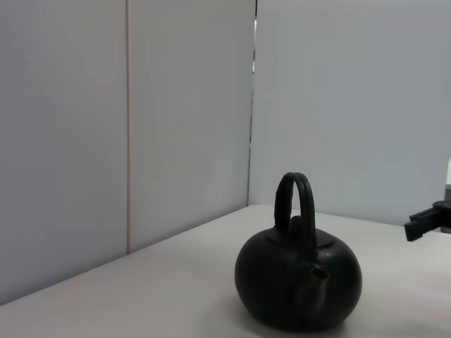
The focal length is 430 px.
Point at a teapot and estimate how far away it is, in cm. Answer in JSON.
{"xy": [298, 274], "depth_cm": 41.3}
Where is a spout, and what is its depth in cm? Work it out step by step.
Position in the image: (309, 299)
Edge pixels: (302, 285), (323, 302)
Size in the image = sqrt((323 - 302)^2 + (302 - 285)^2) = 27 px
Real size ≈ 2.6 cm
Depth = focal length * real size / size in the image = 430 * 2.6 / 27 = 41.4 cm
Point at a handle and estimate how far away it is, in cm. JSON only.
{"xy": [304, 232], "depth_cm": 42.9}
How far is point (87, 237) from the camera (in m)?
0.587
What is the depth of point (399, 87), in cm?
82.0
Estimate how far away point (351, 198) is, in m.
0.899
